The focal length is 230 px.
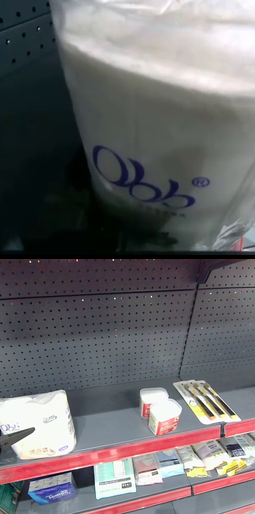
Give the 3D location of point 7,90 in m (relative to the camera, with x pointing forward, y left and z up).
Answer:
(0.291, 0.137, 0.043)

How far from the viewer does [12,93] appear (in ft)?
0.950

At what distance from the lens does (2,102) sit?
0.906 feet

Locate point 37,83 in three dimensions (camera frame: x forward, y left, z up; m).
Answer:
(0.305, 0.109, 0.053)

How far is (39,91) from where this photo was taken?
0.974 feet

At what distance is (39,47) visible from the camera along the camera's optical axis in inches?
13.32

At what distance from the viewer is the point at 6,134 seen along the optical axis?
0.806ft

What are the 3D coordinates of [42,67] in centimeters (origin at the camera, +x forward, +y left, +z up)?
(32.5, 10.9, 7.8)

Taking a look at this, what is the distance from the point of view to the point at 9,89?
0.960 ft

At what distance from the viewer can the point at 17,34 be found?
308 millimetres

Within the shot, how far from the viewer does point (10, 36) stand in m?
0.302

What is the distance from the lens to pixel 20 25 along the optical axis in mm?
309
